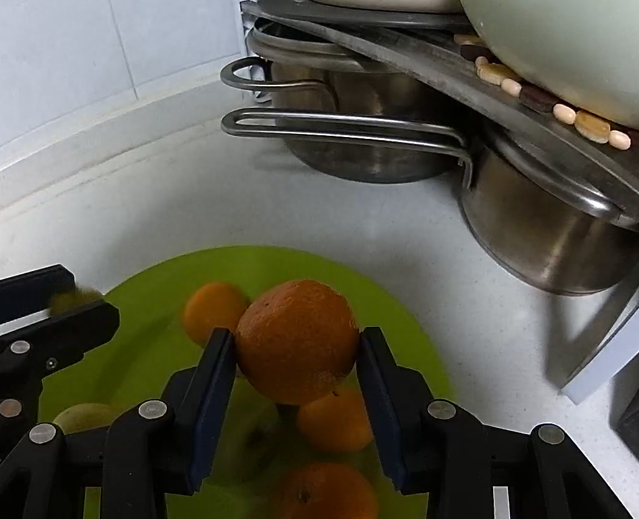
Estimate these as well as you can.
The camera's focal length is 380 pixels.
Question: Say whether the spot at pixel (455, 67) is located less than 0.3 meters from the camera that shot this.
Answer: yes

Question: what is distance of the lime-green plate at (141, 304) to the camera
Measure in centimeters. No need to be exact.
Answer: About 21 centimeters from the camera.

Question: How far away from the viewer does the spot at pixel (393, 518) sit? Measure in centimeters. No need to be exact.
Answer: About 13 centimeters from the camera.

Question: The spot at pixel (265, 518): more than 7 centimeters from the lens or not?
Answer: yes

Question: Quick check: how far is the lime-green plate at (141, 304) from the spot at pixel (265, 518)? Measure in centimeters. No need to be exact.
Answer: Estimated: 14 centimeters.

